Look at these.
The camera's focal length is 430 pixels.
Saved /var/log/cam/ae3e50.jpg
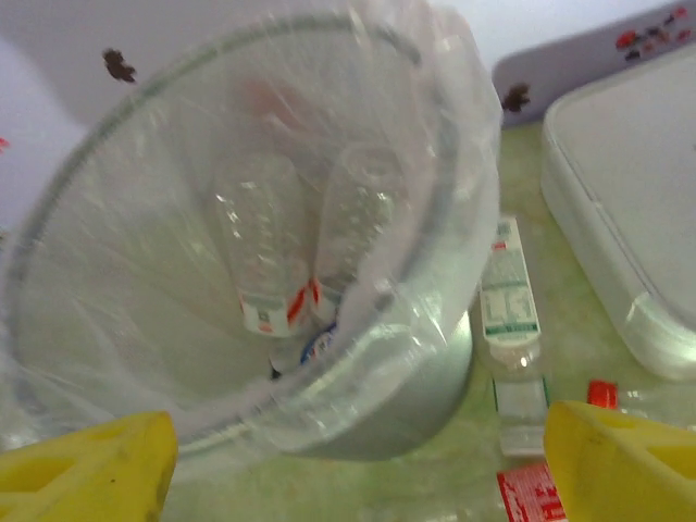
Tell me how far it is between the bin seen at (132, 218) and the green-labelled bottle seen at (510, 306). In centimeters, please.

30.1cm.

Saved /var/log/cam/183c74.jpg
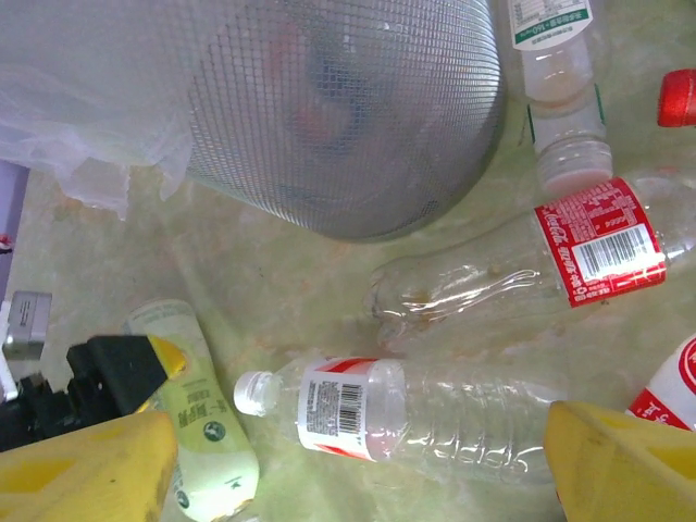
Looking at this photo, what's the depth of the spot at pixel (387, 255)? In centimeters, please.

33.6cm.

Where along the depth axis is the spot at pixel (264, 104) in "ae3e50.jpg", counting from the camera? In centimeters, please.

30.9cm.

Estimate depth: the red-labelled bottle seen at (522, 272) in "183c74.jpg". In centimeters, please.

23.9cm.

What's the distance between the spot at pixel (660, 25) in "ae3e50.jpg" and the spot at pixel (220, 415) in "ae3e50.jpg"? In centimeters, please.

54.2cm.

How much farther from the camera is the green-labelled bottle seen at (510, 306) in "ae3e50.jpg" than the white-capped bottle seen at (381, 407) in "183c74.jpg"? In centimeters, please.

10.2cm.

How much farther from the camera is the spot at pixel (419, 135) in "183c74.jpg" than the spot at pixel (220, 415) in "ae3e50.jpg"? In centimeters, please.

8.2cm.

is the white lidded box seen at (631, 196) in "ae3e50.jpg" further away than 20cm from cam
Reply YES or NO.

YES.

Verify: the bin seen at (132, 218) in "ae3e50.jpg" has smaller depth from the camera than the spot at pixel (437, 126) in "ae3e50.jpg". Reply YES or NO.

NO.

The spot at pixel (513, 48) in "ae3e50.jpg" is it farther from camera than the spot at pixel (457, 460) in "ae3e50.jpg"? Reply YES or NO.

YES.

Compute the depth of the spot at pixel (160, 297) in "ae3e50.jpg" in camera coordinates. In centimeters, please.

32.8cm.

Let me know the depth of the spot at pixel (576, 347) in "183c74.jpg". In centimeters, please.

25.7cm.

